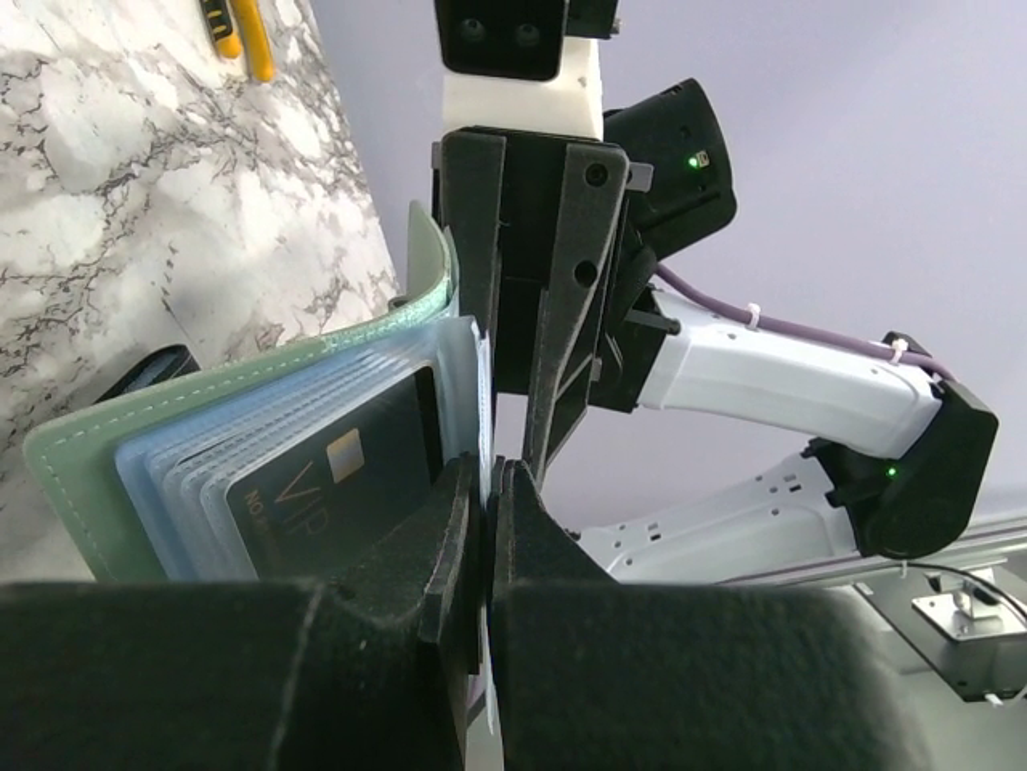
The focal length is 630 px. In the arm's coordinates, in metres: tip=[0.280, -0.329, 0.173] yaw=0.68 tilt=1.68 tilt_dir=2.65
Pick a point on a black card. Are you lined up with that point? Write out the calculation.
Black card: pixel (323, 501)
Going straight down, the gripper lands at: (389, 497)
Error right in the image ≈ -0.010 m
Error up in the image ≈ -0.010 m
Image right, in the arm's axes = (cos(yaw), sin(yaw)) = (cos(0.68), sin(0.68)) = (0.778, 0.629)
Image up, in the arm's axes = (-sin(yaw), cos(yaw)) = (-0.629, 0.778)
Move = error right × image right + error up × image up = -0.010 × (0.778, 0.629) + (-0.010) × (-0.629, 0.778) = (-0.001, -0.014) m
New position = tip + move = (0.280, -0.329) + (-0.001, -0.014) = (0.279, -0.343) m
Distance to move = √((-0.001)² + (-0.014)²) = 0.014 m
Lined up (within 0.02 m)? 0.014 < 0.02, so yes
